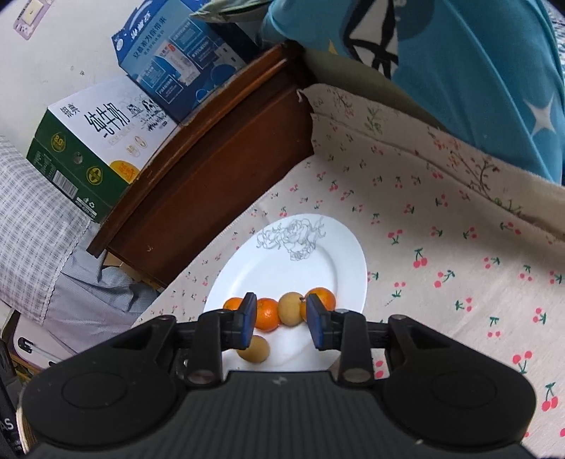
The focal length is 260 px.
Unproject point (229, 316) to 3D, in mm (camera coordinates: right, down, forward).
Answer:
(-21, 32, 102)

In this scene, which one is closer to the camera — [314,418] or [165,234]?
[314,418]

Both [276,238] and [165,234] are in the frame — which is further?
[165,234]

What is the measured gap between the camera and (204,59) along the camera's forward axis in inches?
16.96

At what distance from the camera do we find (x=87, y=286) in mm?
538

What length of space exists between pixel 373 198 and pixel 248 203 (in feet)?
0.719

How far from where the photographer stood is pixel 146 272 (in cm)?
46.8

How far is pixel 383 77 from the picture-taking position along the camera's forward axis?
160 millimetres

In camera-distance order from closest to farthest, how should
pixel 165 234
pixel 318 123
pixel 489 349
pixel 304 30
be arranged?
1. pixel 489 349
2. pixel 304 30
3. pixel 318 123
4. pixel 165 234

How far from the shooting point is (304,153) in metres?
0.388

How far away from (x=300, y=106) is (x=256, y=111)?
0.064 meters

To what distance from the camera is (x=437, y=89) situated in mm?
113

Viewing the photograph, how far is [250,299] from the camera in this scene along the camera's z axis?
0.130 meters

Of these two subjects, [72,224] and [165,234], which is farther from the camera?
[72,224]

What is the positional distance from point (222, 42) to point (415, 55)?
0.442 m

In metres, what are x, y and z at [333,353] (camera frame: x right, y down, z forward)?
(0.040, 0.087, 0.182)

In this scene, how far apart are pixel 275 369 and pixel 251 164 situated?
0.942 feet

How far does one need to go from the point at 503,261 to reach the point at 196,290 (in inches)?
14.93

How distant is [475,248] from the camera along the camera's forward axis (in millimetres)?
160

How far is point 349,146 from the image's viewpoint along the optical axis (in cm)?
29.8

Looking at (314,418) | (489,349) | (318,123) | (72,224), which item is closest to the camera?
(314,418)

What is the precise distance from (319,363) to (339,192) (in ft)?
0.649

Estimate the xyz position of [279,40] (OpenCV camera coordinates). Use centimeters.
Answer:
(0.0, -28.5, 30.2)
